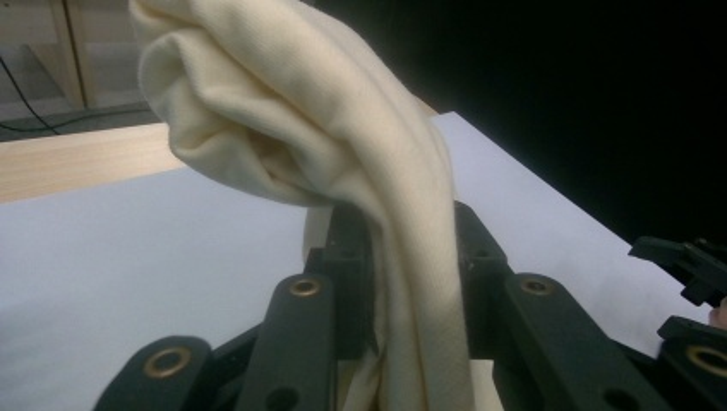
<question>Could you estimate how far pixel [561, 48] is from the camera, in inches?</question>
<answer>approximately 37.3 in</answer>
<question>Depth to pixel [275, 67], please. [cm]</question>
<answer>approximately 7.9 cm</answer>
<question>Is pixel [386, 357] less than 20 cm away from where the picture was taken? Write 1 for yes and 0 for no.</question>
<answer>1</answer>
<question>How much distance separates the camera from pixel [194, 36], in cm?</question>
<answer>approximately 8.2 cm</answer>
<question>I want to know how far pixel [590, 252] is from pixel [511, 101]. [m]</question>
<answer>approximately 0.723 m</answer>
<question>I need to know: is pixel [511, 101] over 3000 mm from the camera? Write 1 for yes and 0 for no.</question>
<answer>0</answer>
